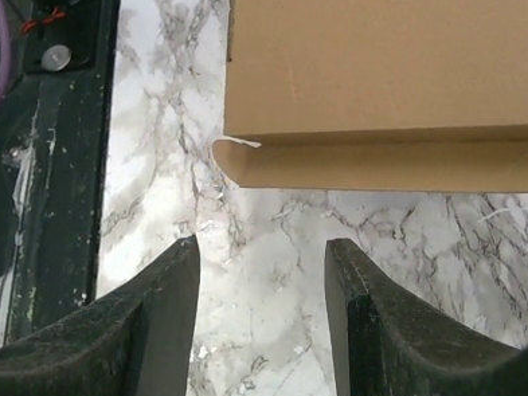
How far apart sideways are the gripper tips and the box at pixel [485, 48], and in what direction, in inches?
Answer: Right 3.6 in
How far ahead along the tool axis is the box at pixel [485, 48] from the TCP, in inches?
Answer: About 3.9 in
